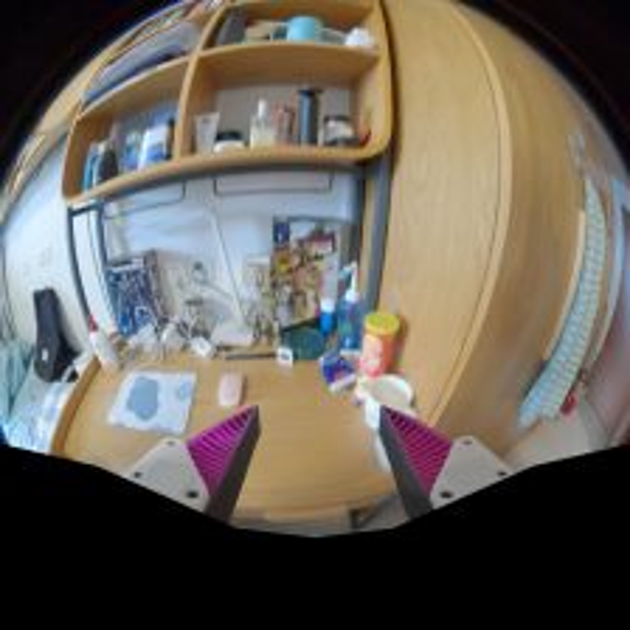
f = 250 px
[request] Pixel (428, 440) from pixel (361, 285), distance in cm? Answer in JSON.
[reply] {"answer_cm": 65.2}
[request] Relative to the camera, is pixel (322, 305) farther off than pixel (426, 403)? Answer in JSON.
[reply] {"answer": true}
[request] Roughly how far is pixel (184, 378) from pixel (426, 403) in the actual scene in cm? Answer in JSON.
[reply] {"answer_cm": 61.7}
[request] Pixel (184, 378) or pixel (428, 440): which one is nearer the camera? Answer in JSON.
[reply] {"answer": "pixel (428, 440)"}
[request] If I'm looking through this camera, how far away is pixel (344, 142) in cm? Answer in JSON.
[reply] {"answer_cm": 42.0}
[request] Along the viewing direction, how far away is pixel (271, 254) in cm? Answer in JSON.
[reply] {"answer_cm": 70.1}
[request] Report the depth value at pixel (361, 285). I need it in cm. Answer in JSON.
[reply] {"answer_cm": 73.1}
